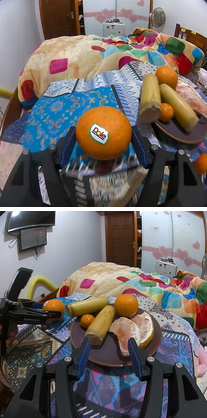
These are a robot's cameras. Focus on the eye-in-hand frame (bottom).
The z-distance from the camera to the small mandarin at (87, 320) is 21.3 centimeters.
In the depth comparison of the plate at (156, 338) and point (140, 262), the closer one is the plate at (156, 338).
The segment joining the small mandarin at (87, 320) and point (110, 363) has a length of 11.0 centimeters.
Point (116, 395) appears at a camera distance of 10.7 centimeters.
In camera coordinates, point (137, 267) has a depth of 180.6 centimeters.
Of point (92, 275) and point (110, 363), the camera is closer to point (110, 363).
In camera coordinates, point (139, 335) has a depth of 15.3 centimeters.
